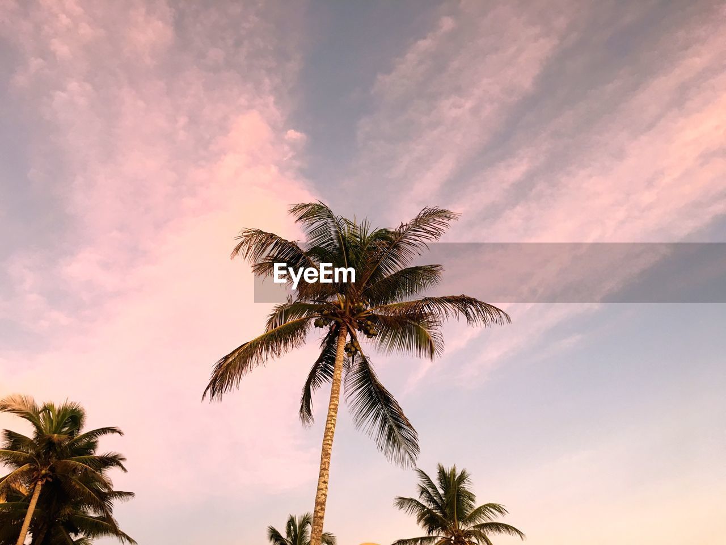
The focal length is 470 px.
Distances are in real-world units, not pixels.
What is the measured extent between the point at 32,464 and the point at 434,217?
21.4 m

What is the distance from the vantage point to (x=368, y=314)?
1381 cm

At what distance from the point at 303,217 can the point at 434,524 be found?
25.5m

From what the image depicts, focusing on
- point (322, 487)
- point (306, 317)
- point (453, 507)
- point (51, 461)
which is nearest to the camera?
point (322, 487)

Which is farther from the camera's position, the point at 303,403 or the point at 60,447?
the point at 60,447

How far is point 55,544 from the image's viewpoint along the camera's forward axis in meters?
24.2

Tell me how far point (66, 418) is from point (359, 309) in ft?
62.8

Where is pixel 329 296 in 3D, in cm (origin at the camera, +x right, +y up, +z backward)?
(-101, -74, -1423)

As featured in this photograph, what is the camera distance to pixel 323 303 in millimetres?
13828

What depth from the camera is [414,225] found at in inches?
558

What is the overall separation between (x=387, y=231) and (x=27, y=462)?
20.1m

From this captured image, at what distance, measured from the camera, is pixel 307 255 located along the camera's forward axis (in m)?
14.4

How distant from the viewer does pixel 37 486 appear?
21.0 meters

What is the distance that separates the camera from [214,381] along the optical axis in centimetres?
1202

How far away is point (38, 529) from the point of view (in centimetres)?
2333

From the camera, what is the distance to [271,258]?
1419 centimetres

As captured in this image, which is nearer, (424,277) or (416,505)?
(424,277)

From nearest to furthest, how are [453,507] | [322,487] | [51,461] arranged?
[322,487]
[51,461]
[453,507]

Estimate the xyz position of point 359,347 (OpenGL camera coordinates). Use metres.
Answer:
(-0.11, -2.17, -13.55)

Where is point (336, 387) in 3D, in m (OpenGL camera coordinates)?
(-0.72, -3.09, -12.52)

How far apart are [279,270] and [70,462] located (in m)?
15.6

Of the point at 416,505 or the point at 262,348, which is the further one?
the point at 416,505

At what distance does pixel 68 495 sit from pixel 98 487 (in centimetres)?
186
